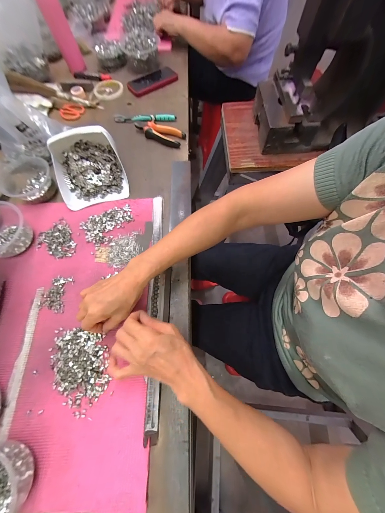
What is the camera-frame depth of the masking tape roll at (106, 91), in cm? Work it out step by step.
Opposite edges: (93, 90), (123, 90)
True span across the view ≈ 10.2 cm
Span in pixels = 123 - 93 = 30 px
Focal length ≈ 190 px
Distance from the camera = focal length * true span / span in pixels = 190 * 10.2 / 30 = 64.6 cm
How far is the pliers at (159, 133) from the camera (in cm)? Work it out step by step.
Opposite edges: (136, 122), (184, 140)
True span across the view ≈ 14.5 cm
Span in pixels = sqrt((184 - 136)^2 + (140 - 122)^2) = 51 px
Distance from the camera = focal length * true span / span in pixels = 190 * 14.5 / 51 = 54.0 cm
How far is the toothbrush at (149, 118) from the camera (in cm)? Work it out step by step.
Opposite edges: (114, 119), (176, 117)
True span across the view ≈ 18.7 cm
Span in pixels = sqrt((176 - 114)^2 + (119 - 117)^2) = 62 px
Distance from the camera = focal length * true span / span in pixels = 190 * 18.7 / 62 = 57.3 cm
